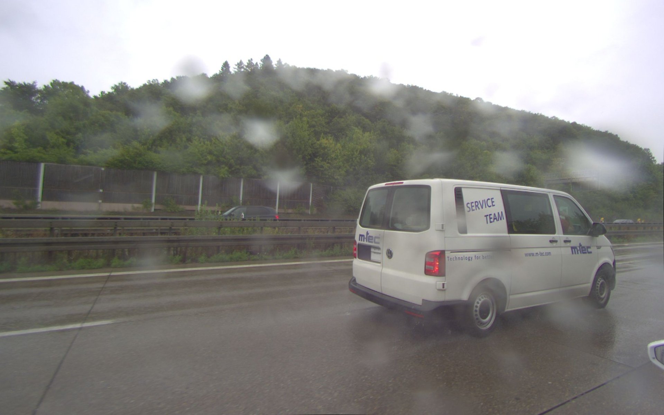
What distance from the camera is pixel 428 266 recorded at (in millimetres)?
3658

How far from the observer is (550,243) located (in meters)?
4.87

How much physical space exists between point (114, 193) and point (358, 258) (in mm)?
32905

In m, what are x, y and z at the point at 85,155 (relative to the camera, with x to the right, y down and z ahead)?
(-21.00, -4.42, 28.68)

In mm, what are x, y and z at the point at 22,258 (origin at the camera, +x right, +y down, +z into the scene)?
(-7144, 1060, 7797)

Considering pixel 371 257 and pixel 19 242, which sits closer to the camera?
pixel 371 257

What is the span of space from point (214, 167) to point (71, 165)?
11404mm

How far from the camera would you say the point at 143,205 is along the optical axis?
30.8 m

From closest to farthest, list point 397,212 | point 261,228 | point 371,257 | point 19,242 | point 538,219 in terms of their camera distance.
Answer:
1. point 371,257
2. point 397,212
3. point 538,219
4. point 19,242
5. point 261,228

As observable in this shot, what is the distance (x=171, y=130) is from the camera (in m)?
38.8

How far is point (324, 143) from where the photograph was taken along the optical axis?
135 feet

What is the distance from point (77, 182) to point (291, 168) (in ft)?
65.1

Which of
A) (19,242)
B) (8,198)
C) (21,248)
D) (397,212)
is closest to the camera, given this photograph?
(397,212)

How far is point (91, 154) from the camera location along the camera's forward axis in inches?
1156

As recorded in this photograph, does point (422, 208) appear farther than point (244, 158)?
No

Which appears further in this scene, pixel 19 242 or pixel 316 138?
pixel 316 138

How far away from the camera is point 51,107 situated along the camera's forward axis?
35647 mm

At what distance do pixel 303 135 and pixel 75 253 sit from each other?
32475mm

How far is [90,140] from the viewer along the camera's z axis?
3442 centimetres

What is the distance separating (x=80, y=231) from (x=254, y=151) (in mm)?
28004

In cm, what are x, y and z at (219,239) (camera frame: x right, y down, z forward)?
(-339, 83, 998)

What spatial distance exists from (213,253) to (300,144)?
3030cm

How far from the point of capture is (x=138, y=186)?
30623 millimetres
